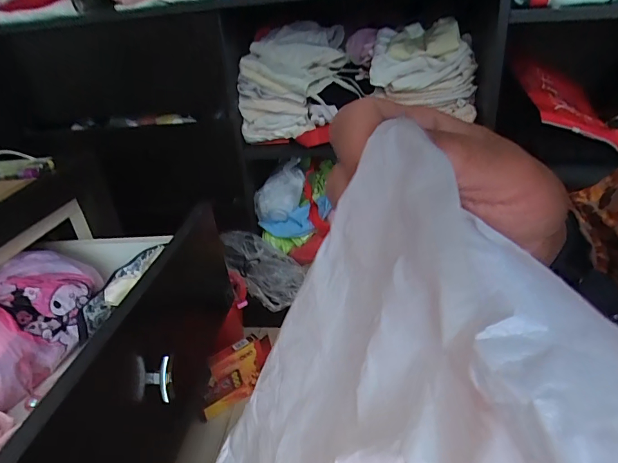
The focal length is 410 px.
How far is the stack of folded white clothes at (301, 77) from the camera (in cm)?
84.6
